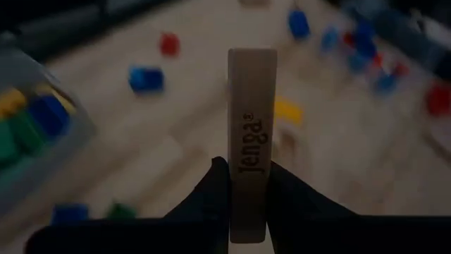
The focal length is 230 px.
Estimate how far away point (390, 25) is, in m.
0.526
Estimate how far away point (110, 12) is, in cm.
44.3
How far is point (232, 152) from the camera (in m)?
0.082
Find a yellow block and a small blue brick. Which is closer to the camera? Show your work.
Yellow block: pixel (13, 99), depth ≈ 31.8 cm
Small blue brick: pixel (146, 78), depth ≈ 37.5 cm
Compare the depths: 31.8 < 37.5
Closer to the camera: yellow block
